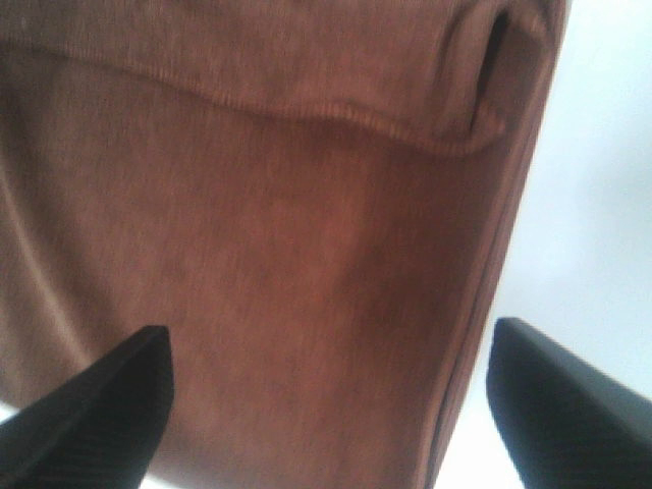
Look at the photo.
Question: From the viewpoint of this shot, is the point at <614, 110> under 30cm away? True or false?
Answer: true

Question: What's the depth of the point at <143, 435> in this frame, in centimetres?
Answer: The camera is 10.3cm from the point at <143, 435>.

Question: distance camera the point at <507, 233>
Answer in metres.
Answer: 0.200m.

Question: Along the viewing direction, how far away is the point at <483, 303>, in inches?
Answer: The camera is 8.0in from the point at <483, 303>.

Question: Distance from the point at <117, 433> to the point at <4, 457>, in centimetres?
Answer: Just about 2.5cm.

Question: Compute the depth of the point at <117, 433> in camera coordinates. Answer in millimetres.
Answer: That's 92mm.

